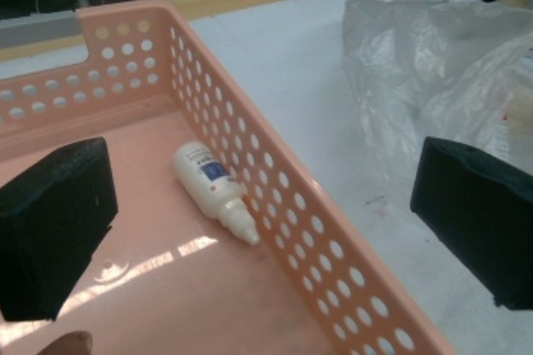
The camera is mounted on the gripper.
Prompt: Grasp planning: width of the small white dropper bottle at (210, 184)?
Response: Close to 29 millimeters.

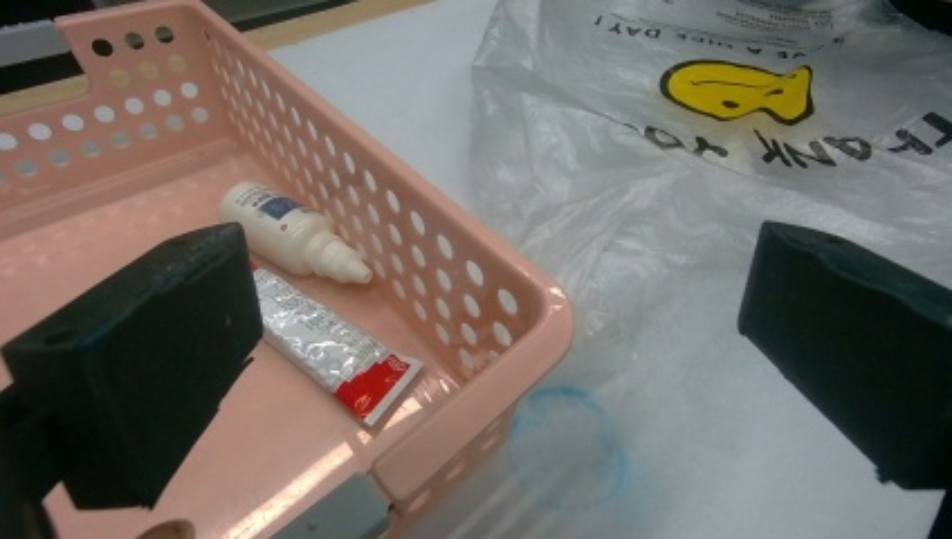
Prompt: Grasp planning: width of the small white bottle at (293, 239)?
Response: Close to 29 millimeters.

